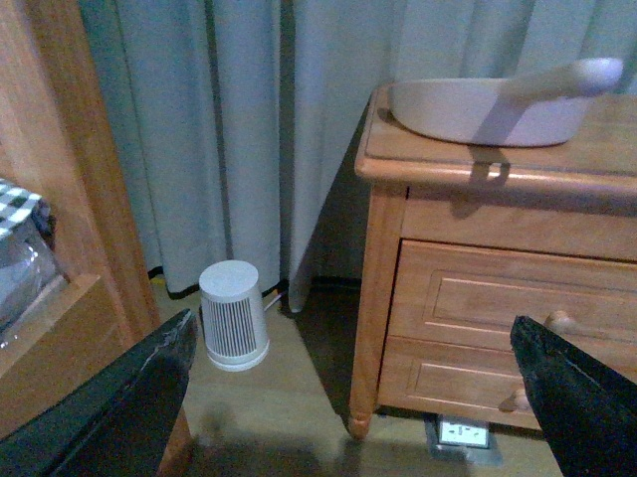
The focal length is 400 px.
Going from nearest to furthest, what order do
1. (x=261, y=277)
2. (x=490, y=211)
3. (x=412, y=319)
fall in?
(x=490, y=211)
(x=412, y=319)
(x=261, y=277)

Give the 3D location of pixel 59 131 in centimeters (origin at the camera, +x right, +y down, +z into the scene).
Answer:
(-19.6, -8.5, 29.8)

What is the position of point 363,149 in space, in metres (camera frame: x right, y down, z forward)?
(0.048, -0.101, 0.422)

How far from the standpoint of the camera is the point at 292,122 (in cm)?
73.0

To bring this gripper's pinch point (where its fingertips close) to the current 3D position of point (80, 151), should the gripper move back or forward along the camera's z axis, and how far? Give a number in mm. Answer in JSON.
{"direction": "forward", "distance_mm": 218}

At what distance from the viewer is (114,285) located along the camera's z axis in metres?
0.38

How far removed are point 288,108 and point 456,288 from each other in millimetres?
455

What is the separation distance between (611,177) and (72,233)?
48.4cm

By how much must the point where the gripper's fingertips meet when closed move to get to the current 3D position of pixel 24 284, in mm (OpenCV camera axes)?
(-238, 10, 205)

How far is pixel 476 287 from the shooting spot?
44.6 centimetres

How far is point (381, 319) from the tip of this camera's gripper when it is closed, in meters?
0.40

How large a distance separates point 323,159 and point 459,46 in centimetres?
30.1

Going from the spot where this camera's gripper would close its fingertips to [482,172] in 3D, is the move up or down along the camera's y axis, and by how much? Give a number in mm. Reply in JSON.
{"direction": "up", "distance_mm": 88}

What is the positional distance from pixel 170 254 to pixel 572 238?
2.398ft

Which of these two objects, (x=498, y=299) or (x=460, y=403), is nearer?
(x=498, y=299)

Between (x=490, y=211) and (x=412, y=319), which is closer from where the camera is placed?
(x=490, y=211)

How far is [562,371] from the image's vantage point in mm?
82

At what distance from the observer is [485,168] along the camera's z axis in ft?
1.21

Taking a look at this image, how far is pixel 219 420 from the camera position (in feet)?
2.27

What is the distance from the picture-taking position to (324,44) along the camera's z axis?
62.4cm

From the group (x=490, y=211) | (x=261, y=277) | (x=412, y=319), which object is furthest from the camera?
(x=261, y=277)

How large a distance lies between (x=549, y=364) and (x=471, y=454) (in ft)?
2.17

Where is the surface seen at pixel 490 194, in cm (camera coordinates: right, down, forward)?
(16.7, -4.8, 38.4)

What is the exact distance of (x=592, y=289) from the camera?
418 millimetres

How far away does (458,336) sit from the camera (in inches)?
19.28

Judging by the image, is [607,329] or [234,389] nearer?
[607,329]
